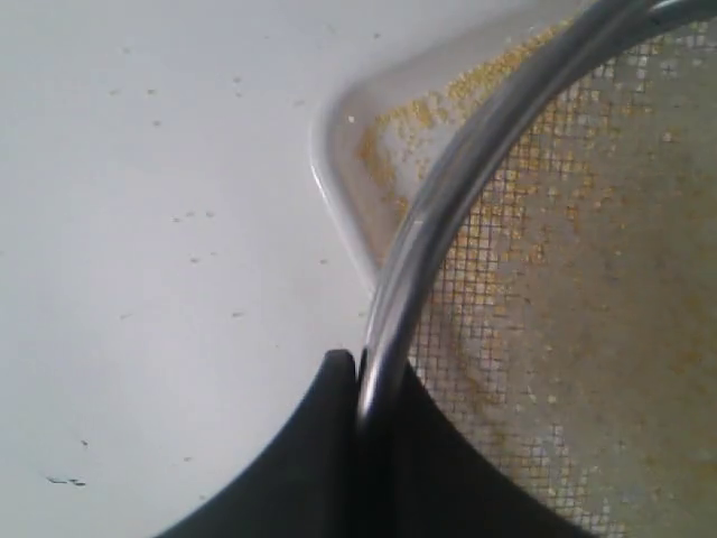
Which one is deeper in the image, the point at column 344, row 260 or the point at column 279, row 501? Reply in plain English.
The farther one is the point at column 344, row 260.
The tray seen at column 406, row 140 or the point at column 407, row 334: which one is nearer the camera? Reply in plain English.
The point at column 407, row 334 sits closer.
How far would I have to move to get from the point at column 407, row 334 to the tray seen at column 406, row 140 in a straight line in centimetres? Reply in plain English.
Around 12.2 cm, point to point.
